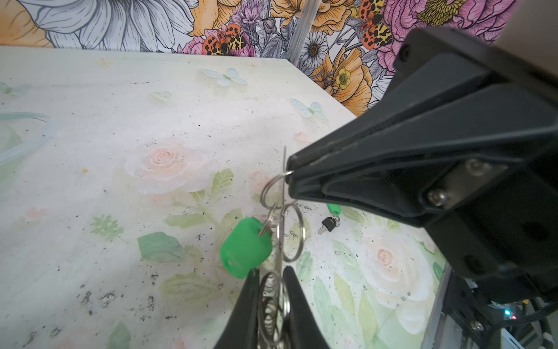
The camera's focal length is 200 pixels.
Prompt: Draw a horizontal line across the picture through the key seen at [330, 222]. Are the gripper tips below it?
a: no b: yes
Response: b: yes

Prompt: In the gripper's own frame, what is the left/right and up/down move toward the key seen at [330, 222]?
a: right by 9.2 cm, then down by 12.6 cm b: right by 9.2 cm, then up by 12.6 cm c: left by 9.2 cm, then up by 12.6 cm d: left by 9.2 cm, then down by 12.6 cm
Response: a: right by 9.2 cm, then down by 12.6 cm

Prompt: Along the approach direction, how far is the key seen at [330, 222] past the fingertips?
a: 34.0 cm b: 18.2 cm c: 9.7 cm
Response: b: 18.2 cm

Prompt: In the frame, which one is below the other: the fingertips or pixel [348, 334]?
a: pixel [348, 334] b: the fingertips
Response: a: pixel [348, 334]

